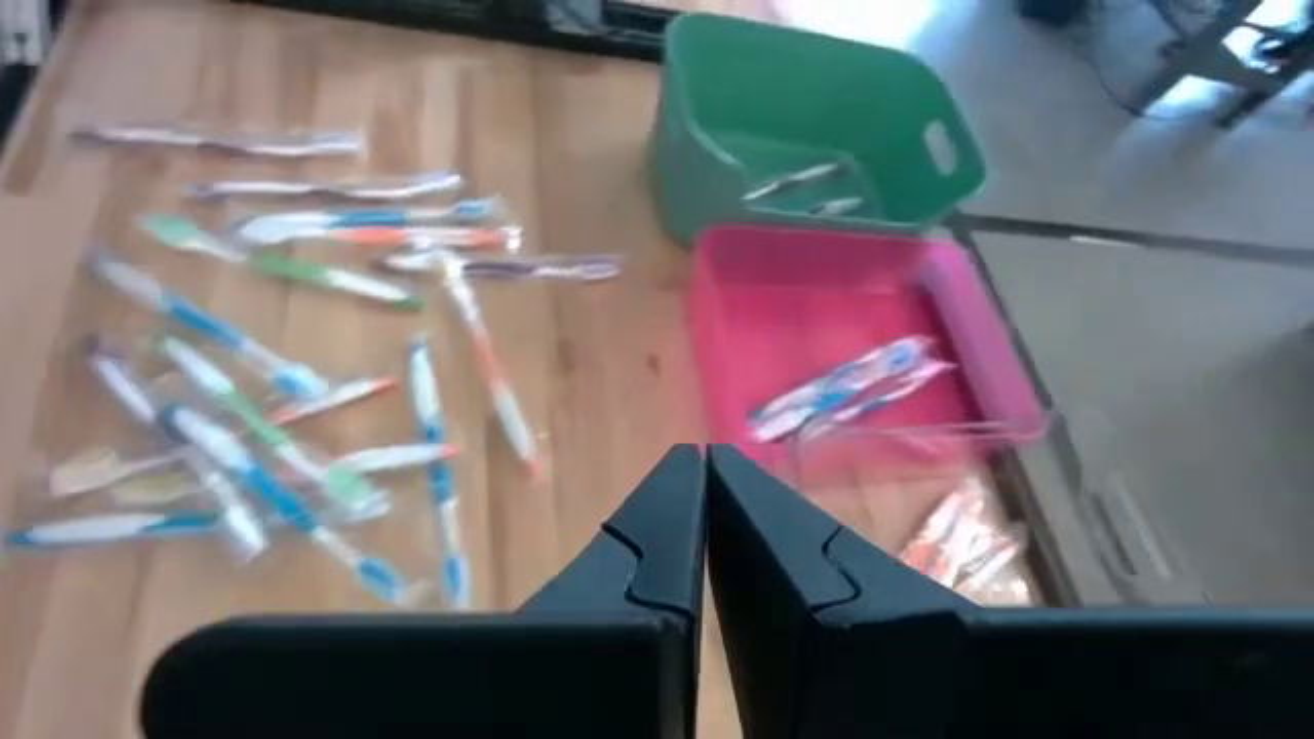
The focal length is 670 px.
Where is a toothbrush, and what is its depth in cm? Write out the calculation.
Position in the image: (294, 378)
Edges: (91, 261), (324, 396)
Apparent size = √((324 - 91)² + (396 - 261)²) = 269 px
True size ≈ 17.9 cm
Depth = focal length × true size / apparent size = 670 × 17.9 / 269 = 44.6 cm
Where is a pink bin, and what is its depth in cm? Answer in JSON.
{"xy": [805, 296], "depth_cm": 59.2}
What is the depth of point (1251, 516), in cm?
180.3
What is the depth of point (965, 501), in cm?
51.4
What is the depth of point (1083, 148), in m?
2.567
